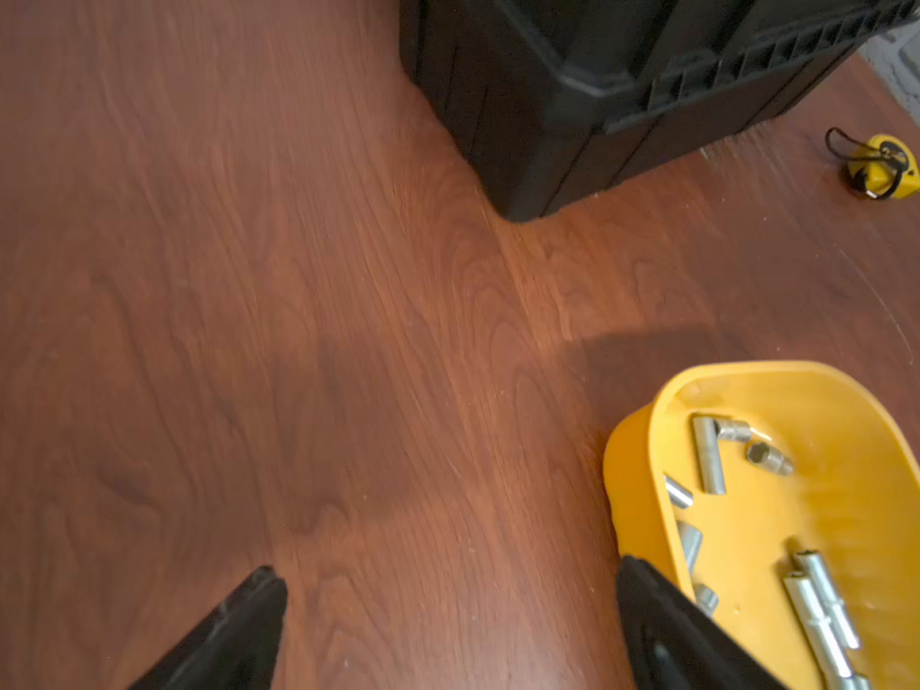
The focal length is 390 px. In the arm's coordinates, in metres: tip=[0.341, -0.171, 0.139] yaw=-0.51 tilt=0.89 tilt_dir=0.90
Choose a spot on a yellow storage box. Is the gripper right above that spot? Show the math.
Yellow storage box: at (853, 506)
Going straight down, the gripper lands at: (414, 546)
Error right in the image ≈ 0.273 m
Error up in the image ≈ 0.018 m
Image right, in the arm's axes = (cos(yaw), sin(yaw)) = (cos(-0.51), sin(-0.51)) = (0.873, -0.488)
Image up, in the arm's axes = (-sin(yaw), cos(yaw)) = (0.488, 0.873)
Move = error right · image right + error up · image up = 0.273 · (0.873, -0.488) + 0.018 · (0.488, 0.873) = (0.247, -0.118) m
Target = tip + move = (0.341, -0.171) + (0.247, -0.118) = (0.588, -0.289) m
Length of the move = √(0.247² + (-0.118)²) = 0.274 m
Lined up (within 0.02 m)? 0.274 ≥ 0.02, so no
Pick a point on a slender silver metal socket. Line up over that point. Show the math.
Slender silver metal socket: at (830, 655)
Going straight down, the gripper lands at: (414, 546)
Error right in the image ≈ 0.241 m
Error up in the image ≈ -0.056 m
Image right, in the arm's axes = (cos(yaw), sin(yaw)) = (cos(-0.51), sin(-0.51)) = (0.873, -0.488)
Image up, in the arm's axes = (-sin(yaw), cos(yaw)) = (0.488, 0.873)
Move = error right · image right + error up · image up = 0.241 · (0.873, -0.488) + (-0.056) · (0.488, 0.873) = (0.183, -0.166) m
Target = tip + move = (0.341, -0.171) + (0.183, -0.166) = (0.524, -0.337) m
Length of the move = √(0.183² + (-0.166)²) = 0.247 m
Lined up to begin with (within 0.02 m)? 0.247 ≥ 0.02, so no
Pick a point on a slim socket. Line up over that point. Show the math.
Slim socket: at (811, 562)
Going straight down, the gripper lands at: (414, 546)
Error right in the image ≈ 0.244 m
Error up in the image ≈ -0.012 m
Image right, in the arm's axes = (cos(yaw), sin(yaw)) = (cos(-0.51), sin(-0.51)) = (0.873, -0.488)
Image up, in the arm's axes = (-sin(yaw), cos(yaw)) = (0.488, 0.873)
Move = error right · image right + error up · image up = 0.244 · (0.873, -0.488) + (-0.012) · (0.488, 0.873) = (0.207, -0.130) m
Target = tip + move = (0.341, -0.171) + (0.207, -0.130) = (0.548, -0.301) m
Length of the move = √(0.207² + (-0.130)²) = 0.244 m
Lined up to begin with (within 0.02 m)? 0.244 ≥ 0.02, so no
